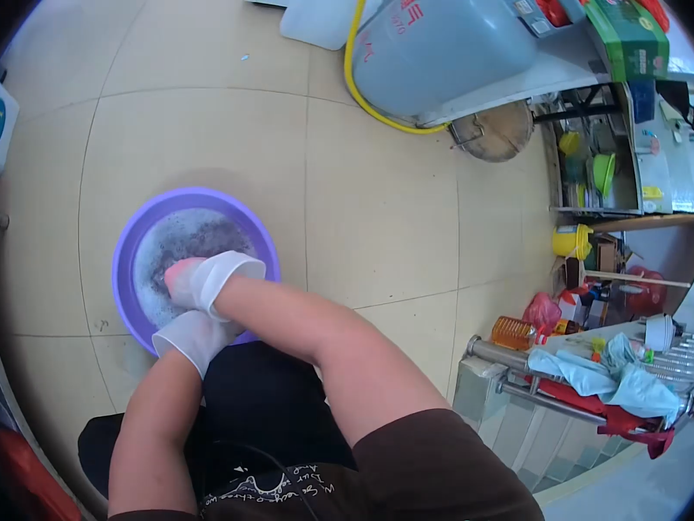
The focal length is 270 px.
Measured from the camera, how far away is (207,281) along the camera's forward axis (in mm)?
307

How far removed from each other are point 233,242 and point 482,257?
98.3cm

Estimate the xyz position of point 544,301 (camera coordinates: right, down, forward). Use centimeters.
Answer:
(119.3, 24.3, 127.7)

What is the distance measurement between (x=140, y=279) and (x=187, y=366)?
1.018ft

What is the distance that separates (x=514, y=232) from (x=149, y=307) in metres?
1.529

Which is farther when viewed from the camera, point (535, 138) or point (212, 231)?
point (535, 138)

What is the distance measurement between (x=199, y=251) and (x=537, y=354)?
105.7cm

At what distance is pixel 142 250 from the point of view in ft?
1.393

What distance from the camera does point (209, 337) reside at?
30.5 centimetres

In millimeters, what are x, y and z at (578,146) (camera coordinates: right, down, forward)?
(1777, -899, 1319)

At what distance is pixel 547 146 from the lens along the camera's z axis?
4.693 ft

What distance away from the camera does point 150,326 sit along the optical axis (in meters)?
0.418

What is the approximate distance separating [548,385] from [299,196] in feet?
3.634

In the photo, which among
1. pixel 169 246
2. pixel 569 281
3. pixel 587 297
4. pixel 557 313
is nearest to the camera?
pixel 169 246

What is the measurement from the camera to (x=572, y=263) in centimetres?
146.9

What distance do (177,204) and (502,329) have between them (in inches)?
52.43

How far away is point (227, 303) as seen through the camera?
11.65 inches

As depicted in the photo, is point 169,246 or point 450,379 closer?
point 169,246

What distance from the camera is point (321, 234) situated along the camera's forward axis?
699 mm

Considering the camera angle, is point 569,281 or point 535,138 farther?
point 569,281

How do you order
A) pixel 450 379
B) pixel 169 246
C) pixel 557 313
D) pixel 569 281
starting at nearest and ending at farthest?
pixel 169 246 < pixel 450 379 < pixel 557 313 < pixel 569 281

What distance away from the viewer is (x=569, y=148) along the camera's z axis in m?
1.441

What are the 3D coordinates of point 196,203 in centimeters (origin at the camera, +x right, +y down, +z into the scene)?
(-30.7, -11.6, 47.4)
